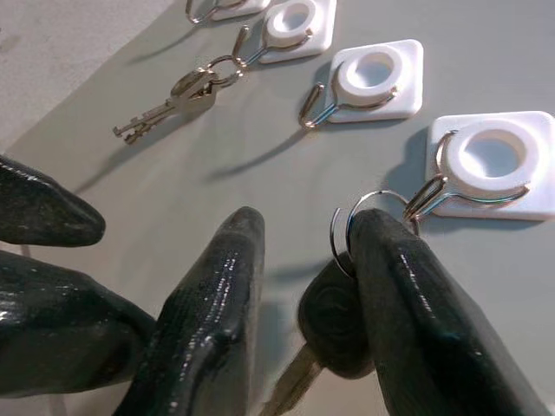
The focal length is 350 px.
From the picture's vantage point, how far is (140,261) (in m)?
0.172

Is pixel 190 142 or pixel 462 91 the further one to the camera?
pixel 190 142

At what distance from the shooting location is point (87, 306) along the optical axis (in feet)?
0.259

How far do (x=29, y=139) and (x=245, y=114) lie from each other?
0.188 m

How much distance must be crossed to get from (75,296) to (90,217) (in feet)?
0.267

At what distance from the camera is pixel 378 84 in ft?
0.501

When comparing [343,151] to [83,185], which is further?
[83,185]

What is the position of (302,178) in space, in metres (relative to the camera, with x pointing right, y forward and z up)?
(0.010, 0.153, 0.012)

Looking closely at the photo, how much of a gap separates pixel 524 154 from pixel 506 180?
0.035ft

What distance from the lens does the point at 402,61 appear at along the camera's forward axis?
0.148 m

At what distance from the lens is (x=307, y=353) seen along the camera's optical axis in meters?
0.108

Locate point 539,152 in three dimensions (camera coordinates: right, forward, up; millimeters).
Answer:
(85, 115, 17)

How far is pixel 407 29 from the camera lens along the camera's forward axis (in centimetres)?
16.0

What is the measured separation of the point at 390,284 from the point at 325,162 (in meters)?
0.090

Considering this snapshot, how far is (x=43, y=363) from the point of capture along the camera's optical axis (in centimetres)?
7.4

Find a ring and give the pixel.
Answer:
(364, 197)

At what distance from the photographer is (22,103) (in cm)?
29.2

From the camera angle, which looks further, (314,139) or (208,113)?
(208,113)
